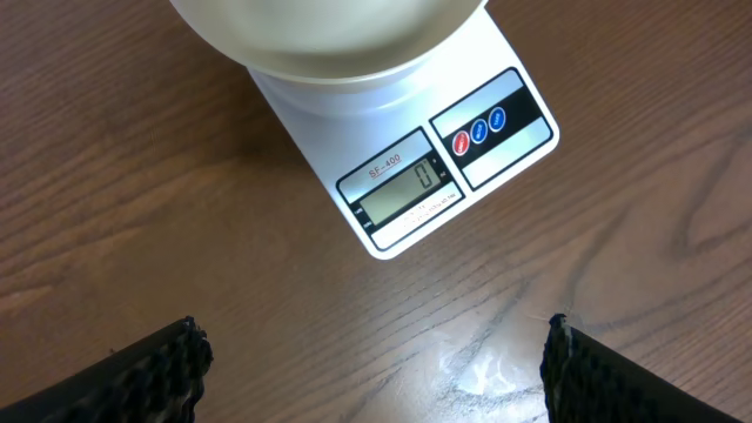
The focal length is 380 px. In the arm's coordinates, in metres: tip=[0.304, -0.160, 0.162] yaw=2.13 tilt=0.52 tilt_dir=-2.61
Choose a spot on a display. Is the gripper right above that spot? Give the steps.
Display: pixel (416, 181)
Going straight down, the gripper lands at: (373, 276)
Error right in the picture ~ 0.027 m
Error up in the picture ~ 0.063 m
Picture right, in the arm's axes = (cos(yaw), sin(yaw)) = (cos(2.13), sin(2.13)) = (-0.531, 0.848)
Picture up, in the arm's axes = (-sin(yaw), cos(yaw)) = (-0.848, -0.531)
Move = error right * picture right + error up * picture up = 0.027 * (-0.531, 0.848) + 0.063 * (-0.848, -0.531) = (-0.068, -0.011) m
Goal = tip + move = (0.304, -0.160) + (-0.068, -0.011) = (0.236, -0.171) m
Distance to move = sqrt((-0.068)**2 + (-0.011)**2) = 0.069 m
Lined up (within 0.02 m)? 0.069 >= 0.02, so no
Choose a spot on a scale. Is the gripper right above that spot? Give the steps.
Scale: pixel (414, 145)
Going straight down, the gripper lands at: (373, 276)
Error right in the picture ~ 0.024 m
Error up in the picture ~ 0.086 m
Picture right, in the arm's axes = (cos(yaw), sin(yaw)) = (cos(2.13), sin(2.13)) = (-0.531, 0.848)
Picture up, in the arm's axes = (-sin(yaw), cos(yaw)) = (-0.848, -0.531)
Move = error right * picture right + error up * picture up = 0.024 * (-0.531, 0.848) + 0.086 * (-0.848, -0.531) = (-0.086, -0.025) m
Goal = tip + move = (0.304, -0.160) + (-0.086, -0.025) = (0.218, -0.185) m
Distance to move = sqrt((-0.086)**2 + (-0.025)**2) = 0.090 m
Lined up (within 0.02 m)? 0.090 >= 0.02, so no
